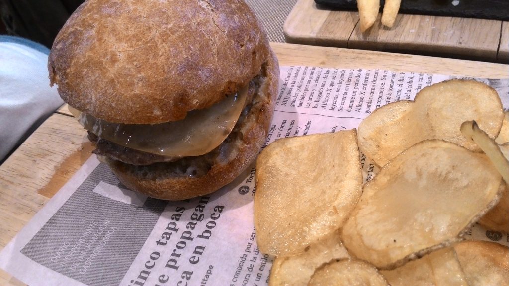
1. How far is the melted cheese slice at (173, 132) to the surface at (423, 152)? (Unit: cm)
I get 11.9 centimeters.
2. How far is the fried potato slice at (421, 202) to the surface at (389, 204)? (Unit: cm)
I get 1.4 centimeters.
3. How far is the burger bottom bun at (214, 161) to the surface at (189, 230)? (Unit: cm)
I get 3.9 centimeters.
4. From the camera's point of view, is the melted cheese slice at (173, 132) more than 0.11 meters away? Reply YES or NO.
YES.
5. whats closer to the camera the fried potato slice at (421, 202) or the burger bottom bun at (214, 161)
The fried potato slice is nearer the lens.
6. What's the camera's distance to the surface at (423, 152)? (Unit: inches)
8.8 inches.
